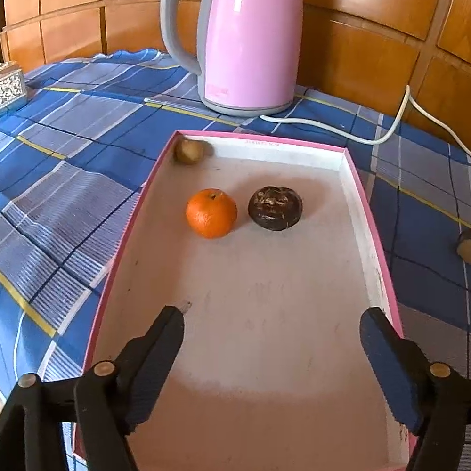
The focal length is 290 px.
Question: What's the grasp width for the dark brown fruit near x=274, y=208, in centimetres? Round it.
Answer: It measures about 4 cm.

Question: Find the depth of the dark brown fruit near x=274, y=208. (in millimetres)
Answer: It's about 229 mm away.

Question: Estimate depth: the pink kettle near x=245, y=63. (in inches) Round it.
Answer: Somewhere near 13 in.

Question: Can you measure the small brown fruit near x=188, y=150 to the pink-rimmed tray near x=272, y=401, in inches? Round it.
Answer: That's roughly 9 in.

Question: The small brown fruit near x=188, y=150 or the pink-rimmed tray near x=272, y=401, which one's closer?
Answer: Looks like the pink-rimmed tray.

